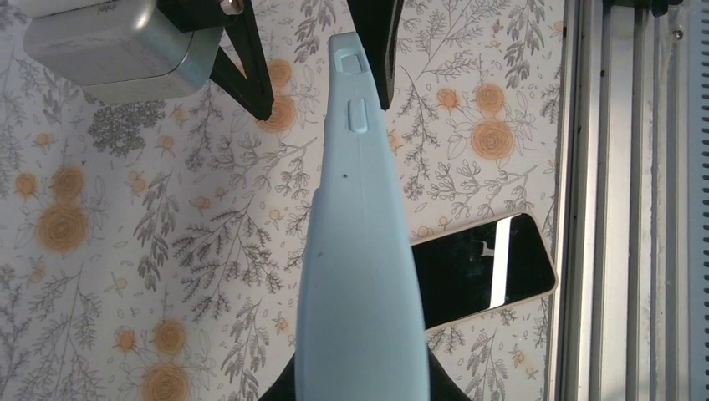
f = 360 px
<question>What's the straight distance from the point at (200,236) over to the point at (527,307)? (in cm)</question>
<answer>29.4</answer>
<question>How far away does the point at (685,281) sit from the point where this was shot? (in cm)</question>
<answer>30.6</answer>
<question>depth check: the point at (155,18) vs the point at (200,236), which is farther</question>
<answer>point at (200,236)</answer>
<question>From this vantage point, how far off is the point at (636,117)? (in cm)</question>
<answer>33.2</answer>
<question>The point at (287,305) — depth? (in cm)</question>
<answer>31.3</answer>
